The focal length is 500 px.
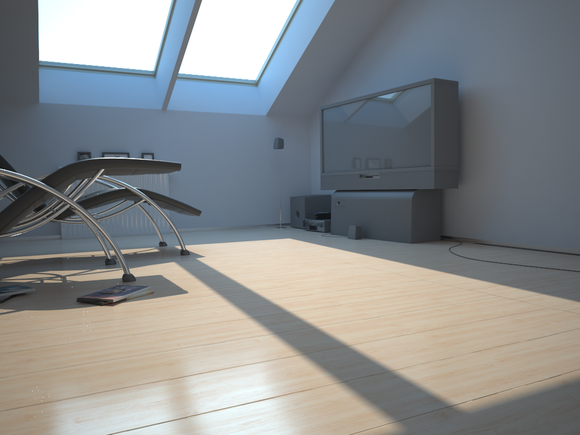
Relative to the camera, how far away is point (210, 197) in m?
6.42

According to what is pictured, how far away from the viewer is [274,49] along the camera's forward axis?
6374 millimetres

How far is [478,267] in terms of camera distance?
319 centimetres

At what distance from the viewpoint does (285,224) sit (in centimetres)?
693

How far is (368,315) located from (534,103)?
278 centimetres

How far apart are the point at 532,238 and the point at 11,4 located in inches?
187

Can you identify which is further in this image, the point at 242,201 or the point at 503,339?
the point at 242,201

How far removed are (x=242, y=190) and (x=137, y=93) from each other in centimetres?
176

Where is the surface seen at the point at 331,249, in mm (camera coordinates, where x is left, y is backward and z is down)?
(-346, -4235, 270)

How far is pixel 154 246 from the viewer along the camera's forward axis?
4.68 metres

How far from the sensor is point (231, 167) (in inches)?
257

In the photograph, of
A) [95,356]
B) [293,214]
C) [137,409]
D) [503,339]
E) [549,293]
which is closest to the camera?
[137,409]

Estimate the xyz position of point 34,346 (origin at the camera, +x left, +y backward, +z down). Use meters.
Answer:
(0.86, -1.70, 0.44)

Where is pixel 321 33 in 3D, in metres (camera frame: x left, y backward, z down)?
(-0.35, -5.52, -2.02)

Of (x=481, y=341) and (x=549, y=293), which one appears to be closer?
(x=481, y=341)

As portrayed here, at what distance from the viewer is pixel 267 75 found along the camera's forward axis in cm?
664

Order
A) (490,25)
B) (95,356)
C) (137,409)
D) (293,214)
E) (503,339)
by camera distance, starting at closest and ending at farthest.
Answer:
(137,409), (95,356), (503,339), (490,25), (293,214)

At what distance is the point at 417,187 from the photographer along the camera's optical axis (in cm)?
452

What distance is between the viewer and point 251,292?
252 centimetres

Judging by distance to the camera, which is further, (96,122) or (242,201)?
(242,201)

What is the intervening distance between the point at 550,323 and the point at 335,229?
3.67m

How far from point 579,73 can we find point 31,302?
3.79 meters

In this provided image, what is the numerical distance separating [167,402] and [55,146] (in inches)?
200
